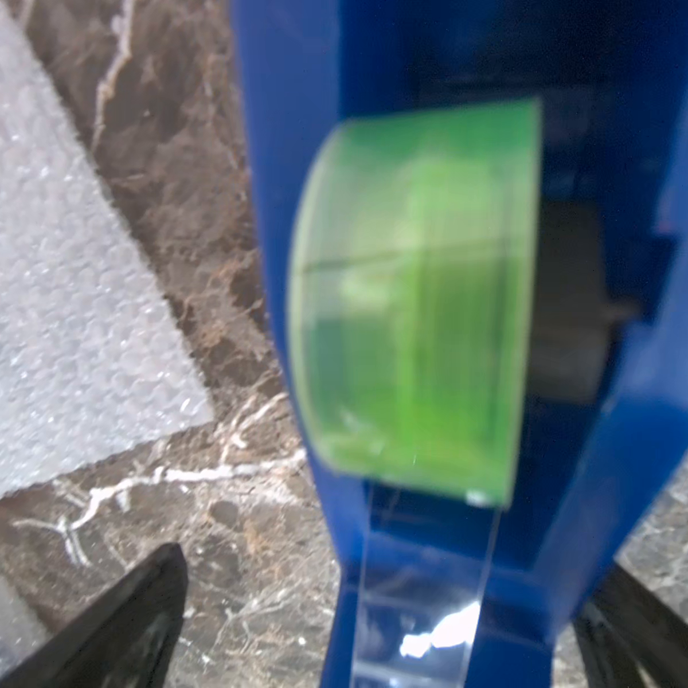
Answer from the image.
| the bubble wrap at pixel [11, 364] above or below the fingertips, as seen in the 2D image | above |
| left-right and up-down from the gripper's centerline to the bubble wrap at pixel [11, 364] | left by 16.6 cm and up by 0.2 cm |
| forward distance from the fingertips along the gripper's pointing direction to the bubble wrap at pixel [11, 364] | 8.8 cm |
